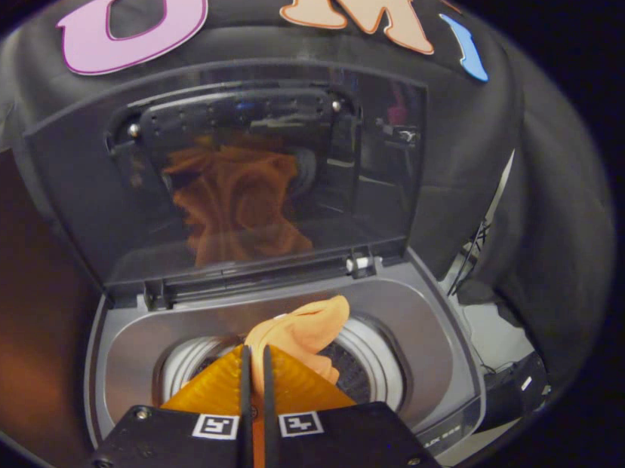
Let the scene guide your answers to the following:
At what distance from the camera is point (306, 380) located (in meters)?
0.097

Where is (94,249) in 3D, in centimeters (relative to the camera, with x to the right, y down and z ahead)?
(-20.4, 1.2, 16.8)

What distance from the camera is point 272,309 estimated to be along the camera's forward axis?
198 millimetres

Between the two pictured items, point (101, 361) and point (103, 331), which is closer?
point (101, 361)

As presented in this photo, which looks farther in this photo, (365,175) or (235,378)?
(365,175)

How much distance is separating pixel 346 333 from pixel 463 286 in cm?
101.3

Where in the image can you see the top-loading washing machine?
(435,325)

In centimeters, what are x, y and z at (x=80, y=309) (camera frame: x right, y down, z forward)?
(-22.9, 8.5, 15.5)

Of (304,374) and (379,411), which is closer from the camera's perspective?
(379,411)

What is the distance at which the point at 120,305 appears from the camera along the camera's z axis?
0.193 meters

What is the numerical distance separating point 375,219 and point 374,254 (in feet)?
0.137

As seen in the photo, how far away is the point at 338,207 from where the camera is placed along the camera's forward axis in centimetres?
22.7

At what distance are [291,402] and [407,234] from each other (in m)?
0.232

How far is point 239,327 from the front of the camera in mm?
197

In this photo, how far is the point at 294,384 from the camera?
0.305 feet

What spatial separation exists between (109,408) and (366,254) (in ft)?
1.002

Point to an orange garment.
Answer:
[303,325]

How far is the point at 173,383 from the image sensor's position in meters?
0.145

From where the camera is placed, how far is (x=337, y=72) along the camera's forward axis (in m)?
0.147
